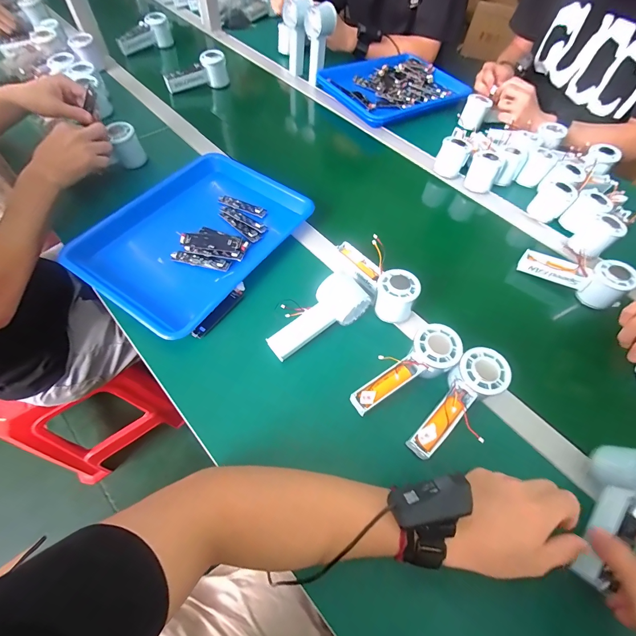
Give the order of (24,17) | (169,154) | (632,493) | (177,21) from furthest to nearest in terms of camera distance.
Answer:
(177,21) > (24,17) > (169,154) > (632,493)

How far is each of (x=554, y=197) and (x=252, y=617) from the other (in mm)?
821

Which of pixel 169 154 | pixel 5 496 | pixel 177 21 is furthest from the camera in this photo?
pixel 5 496

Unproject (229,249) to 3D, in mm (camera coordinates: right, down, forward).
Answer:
(-140, -108, 505)

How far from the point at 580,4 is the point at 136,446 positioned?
1.698 m

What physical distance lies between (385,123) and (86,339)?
0.803 meters

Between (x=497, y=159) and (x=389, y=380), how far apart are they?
1.644 feet

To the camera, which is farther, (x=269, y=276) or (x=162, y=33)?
(x=162, y=33)

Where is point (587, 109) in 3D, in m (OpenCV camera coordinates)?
(0.683, -0.528, 0.809)

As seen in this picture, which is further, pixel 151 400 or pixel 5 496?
pixel 5 496

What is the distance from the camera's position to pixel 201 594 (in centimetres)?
47.0

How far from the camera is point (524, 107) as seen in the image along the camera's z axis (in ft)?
2.360

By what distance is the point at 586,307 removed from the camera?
0.533 m

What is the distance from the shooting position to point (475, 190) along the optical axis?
0.652 m

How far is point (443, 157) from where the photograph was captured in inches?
25.73

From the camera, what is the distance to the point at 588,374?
54.9 centimetres

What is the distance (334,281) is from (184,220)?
37.5cm

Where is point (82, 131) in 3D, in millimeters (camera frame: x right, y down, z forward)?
(-383, -302, 518)

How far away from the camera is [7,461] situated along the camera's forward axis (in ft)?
4.618

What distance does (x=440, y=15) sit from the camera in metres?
0.922

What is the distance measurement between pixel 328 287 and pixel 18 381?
60.4cm

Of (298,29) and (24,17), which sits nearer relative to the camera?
(298,29)

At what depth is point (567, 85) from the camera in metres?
0.828
